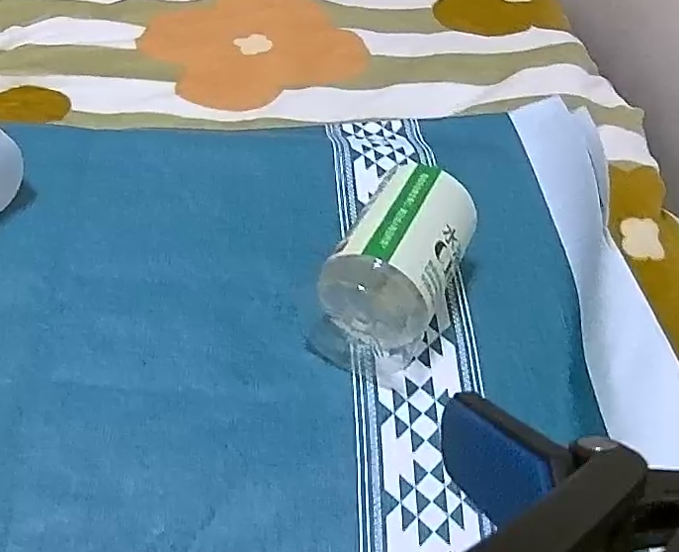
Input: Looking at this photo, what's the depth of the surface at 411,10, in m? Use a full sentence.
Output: The surface at 411,10 is at a depth of 0.997 meters.
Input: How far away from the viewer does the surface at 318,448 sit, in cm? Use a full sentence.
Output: Relative to the camera, the surface at 318,448 sits at a depth of 35.0 centimeters.
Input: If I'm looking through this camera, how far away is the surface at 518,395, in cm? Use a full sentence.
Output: The surface at 518,395 sits 38.2 centimeters from the camera.
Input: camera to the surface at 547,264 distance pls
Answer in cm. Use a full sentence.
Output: From the lens, the surface at 547,264 is about 44.7 centimeters away.
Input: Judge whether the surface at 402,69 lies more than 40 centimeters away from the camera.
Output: yes
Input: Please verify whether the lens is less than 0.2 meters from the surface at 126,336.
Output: no
